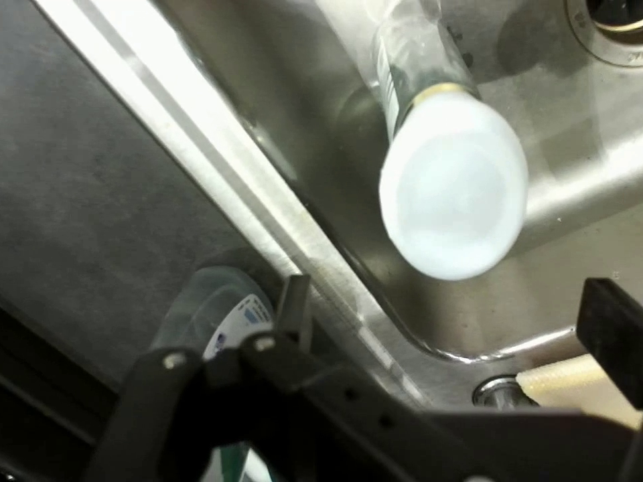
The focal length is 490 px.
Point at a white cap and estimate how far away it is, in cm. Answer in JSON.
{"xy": [455, 175], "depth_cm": 15.9}
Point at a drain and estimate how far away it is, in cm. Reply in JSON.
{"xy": [640, 32], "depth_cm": 34.5}
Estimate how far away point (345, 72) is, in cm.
35.2
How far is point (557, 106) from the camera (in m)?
0.364
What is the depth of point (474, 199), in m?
0.163
